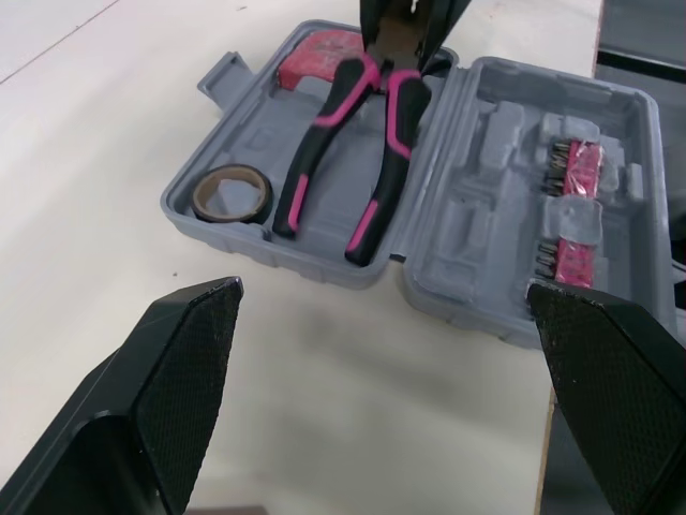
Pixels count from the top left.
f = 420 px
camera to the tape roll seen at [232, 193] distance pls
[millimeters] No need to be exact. ~228 mm
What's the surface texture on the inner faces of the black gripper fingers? Fine mesh-like texture
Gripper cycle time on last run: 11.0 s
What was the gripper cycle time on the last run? 11.0 s
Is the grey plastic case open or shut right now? Open, laid flat
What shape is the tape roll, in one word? Round
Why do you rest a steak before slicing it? Resting helps the meat hold on to its juices when it's cut.
